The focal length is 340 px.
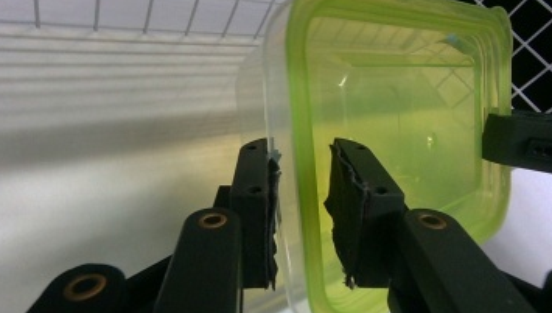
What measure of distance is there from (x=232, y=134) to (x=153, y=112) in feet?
0.133

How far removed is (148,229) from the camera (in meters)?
0.131

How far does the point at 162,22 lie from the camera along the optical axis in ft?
0.679

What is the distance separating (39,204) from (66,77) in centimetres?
6.6

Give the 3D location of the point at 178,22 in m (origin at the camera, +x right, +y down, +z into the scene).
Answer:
(-0.063, -0.085, 0.214)

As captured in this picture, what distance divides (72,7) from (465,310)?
8.61 inches

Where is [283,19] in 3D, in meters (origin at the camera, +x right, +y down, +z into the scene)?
(0.002, -0.036, 0.090)

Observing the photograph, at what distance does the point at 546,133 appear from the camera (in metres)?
0.161

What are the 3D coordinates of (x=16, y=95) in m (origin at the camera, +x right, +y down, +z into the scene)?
(-0.109, -0.025, 0.138)

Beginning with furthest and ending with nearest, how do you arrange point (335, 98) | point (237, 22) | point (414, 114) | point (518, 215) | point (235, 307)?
point (518, 215) > point (237, 22) > point (414, 114) > point (335, 98) > point (235, 307)

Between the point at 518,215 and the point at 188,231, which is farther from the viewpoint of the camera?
the point at 518,215

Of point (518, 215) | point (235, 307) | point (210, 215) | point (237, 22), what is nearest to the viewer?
point (235, 307)

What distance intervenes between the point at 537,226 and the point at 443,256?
0.293 metres

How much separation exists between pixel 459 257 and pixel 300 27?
66 millimetres

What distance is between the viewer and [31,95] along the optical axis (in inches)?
5.56

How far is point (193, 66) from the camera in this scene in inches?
7.69

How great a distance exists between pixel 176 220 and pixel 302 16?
9.3 cm

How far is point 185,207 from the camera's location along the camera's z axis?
0.143m

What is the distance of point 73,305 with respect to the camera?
0.051 metres

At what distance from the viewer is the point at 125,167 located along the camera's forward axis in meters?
0.141

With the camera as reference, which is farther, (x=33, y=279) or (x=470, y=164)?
(x=470, y=164)

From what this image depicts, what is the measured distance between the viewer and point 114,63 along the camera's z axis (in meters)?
0.172

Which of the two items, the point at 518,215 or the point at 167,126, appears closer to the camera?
the point at 167,126
